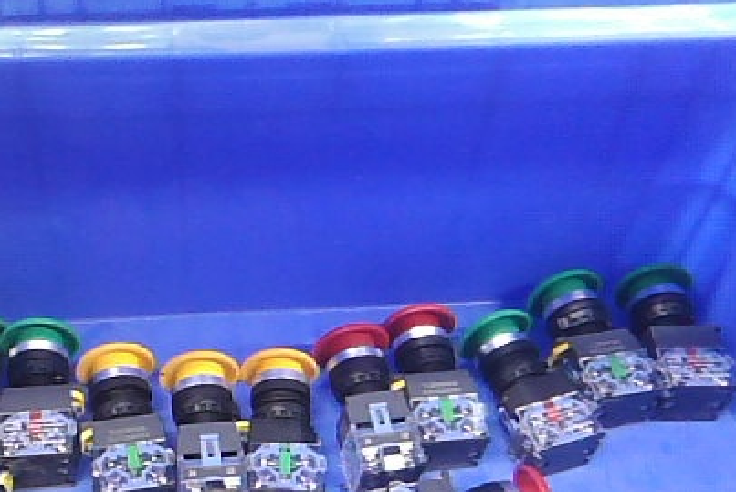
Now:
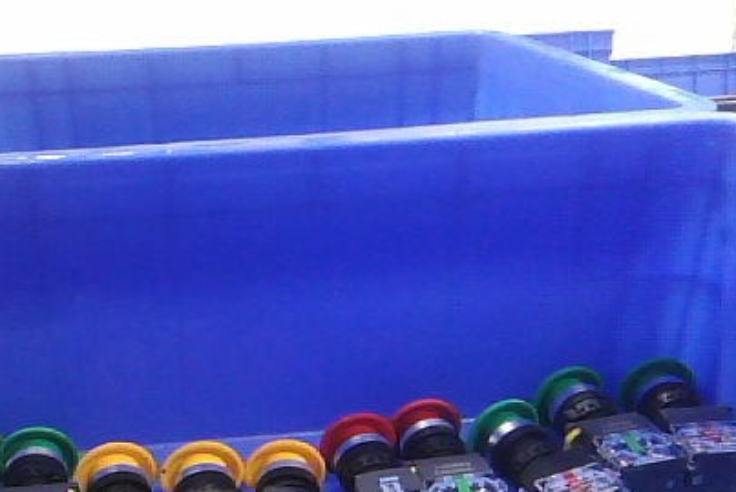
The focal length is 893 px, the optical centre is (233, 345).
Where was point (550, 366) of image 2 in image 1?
[553, 266]
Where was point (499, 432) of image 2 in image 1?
[490, 344]
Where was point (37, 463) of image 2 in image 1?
[39, 360]
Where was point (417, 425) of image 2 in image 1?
[411, 331]
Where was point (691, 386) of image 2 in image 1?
[687, 296]
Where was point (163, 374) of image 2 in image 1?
[164, 259]
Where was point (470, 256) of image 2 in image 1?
[491, 162]
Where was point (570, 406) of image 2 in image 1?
[564, 314]
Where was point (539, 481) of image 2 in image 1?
[519, 409]
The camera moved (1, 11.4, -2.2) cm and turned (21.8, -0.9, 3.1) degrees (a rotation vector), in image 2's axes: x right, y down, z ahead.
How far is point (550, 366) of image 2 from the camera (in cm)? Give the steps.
Match in image 1: (553, 266)
Lens distortion: small
Corrected for the turn = (553, 266) rotated by (-21.8, 0.9, -3.1) degrees = (586, 595)
Shift in y = 595 - 366 = 229 px
Pixels from centre = 595 - 345 = 250 px
Depth = (focal length * move down - pixels from centre * move ahead) / shift = (893 * 11.4 - 250 * (-2.2)) / 229 = (10180.2 - (-550)) / 229 = 10730.2 / 229 = 46.9 cm
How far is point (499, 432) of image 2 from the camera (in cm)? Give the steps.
Match in image 1: (490, 344)
Lens distortion: small
Corrected for the turn = (490, 344) rotated by (-21.8, 0.9, -3.1) degrees = (534, 686)
Shift in y = 686 - 432 = 254 px
Pixels from centre = 686 - 345 = 341 px
Depth = (focal length * move down - pixels from centre * move ahead) / shift = (893 * 11.4 - 341 * (-2.2)) / 254 = (10180.2 - (-750.2)) / 254 = 10930.4 / 254 = 43.0 cm
